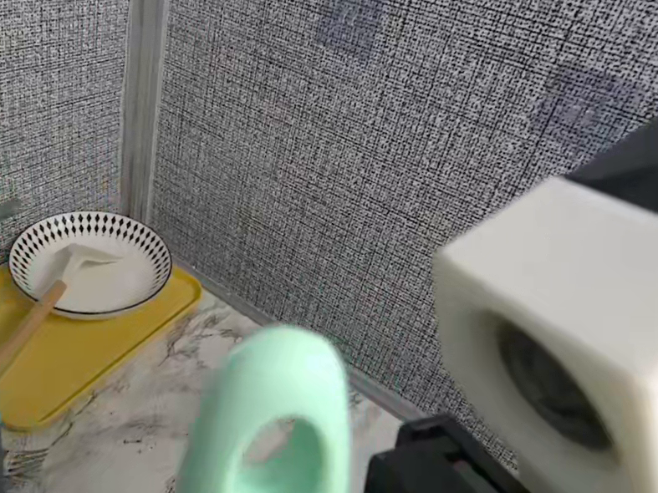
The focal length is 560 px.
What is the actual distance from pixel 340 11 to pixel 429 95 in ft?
0.397

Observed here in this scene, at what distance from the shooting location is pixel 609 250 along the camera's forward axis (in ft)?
0.244

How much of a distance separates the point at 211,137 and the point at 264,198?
10.3 centimetres

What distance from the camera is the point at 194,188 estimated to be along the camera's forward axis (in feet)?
2.517

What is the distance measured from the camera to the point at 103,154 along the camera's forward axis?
734mm

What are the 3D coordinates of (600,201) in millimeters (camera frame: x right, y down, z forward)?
(33, -5, 81)

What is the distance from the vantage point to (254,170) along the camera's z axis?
71.0 cm

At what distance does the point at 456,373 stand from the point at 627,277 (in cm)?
3.0

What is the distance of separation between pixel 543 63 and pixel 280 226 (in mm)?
328

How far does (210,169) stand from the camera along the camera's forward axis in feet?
2.431

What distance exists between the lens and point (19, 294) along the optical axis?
0.598 m

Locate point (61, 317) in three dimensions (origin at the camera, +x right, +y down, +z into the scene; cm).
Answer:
(-30.8, 7.8, 59.6)

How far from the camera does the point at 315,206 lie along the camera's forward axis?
0.692 metres

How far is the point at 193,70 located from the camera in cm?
69.7

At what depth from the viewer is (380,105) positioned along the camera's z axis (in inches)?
24.17

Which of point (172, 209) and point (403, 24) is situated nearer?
point (403, 24)

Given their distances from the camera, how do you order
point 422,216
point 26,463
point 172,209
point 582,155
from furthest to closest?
point 172,209 → point 422,216 → point 582,155 → point 26,463

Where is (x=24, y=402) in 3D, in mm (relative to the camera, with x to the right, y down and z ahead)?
(-298, 145, 500)

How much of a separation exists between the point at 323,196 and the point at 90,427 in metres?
0.356

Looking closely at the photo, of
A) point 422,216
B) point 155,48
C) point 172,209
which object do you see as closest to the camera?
point 422,216

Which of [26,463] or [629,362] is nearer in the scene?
[629,362]

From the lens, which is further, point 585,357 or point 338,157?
point 338,157

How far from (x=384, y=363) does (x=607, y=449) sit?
2.190 feet
